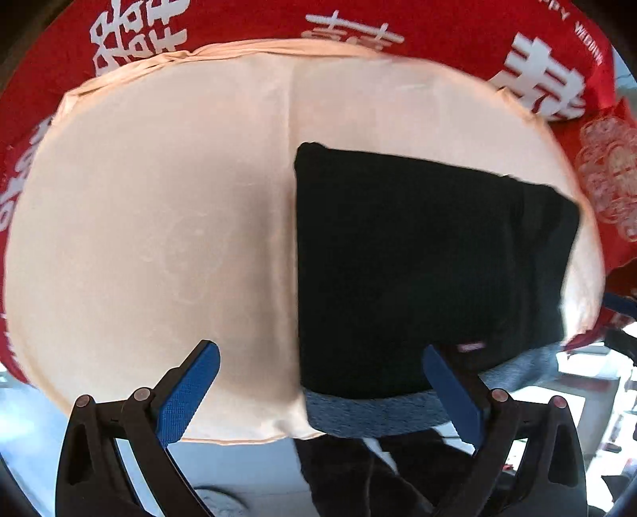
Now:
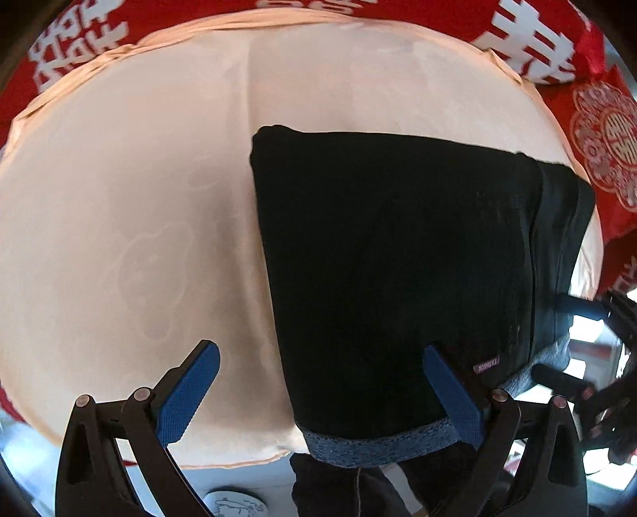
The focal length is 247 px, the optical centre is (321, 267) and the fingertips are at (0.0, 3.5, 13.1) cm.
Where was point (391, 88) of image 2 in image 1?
[409, 119]
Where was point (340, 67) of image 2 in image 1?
[367, 98]
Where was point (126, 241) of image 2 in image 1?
[175, 215]
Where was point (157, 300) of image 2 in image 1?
[197, 267]
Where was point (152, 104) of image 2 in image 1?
[206, 108]
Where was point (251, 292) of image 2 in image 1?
[277, 273]
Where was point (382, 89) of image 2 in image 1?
[401, 119]
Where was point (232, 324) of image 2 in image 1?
[257, 297]
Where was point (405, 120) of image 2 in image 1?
[418, 146]
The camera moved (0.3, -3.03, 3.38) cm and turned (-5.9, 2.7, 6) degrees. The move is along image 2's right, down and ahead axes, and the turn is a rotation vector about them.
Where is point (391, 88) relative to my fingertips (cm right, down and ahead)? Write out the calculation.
Match in image 1: (409, 119)
Lens distortion: too large to triangulate
Estimated depth: about 19.9 cm
Right of the camera: about 7.3 cm
Down from the camera: about -18.8 cm
Offset = (right, down, depth) - fingertips = (7.3, -18.8, 19.9) - (0.0, 3.5, 13.1) = (7.3, -22.3, 6.8) cm
Would the fingertips close on that exact spot? no
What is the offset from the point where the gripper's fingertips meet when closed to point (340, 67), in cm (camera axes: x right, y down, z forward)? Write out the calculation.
Match in image 1: (367, 98)
Lens distortion: too large to triangulate
Estimated depth: about 19.4 cm
Right of the camera: about 1.9 cm
Down from the camera: about -21.1 cm
Offset = (right, down, depth) - fingertips = (1.9, -21.1, 19.4) - (0.0, 3.5, 13.1) = (1.9, -24.6, 6.3) cm
Would the fingertips close on that exact spot? no
